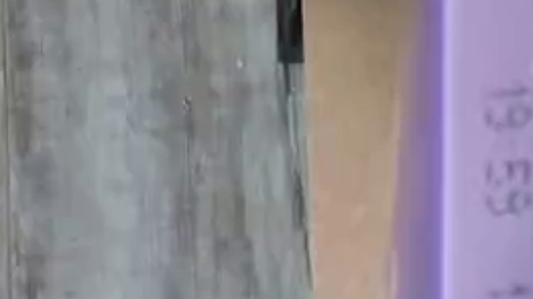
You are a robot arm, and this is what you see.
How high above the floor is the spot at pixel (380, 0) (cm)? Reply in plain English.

It's 7.5 cm up.

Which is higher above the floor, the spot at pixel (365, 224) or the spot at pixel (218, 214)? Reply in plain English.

It's the spot at pixel (365, 224).

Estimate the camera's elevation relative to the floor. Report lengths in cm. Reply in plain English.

It's 37.9 cm up.

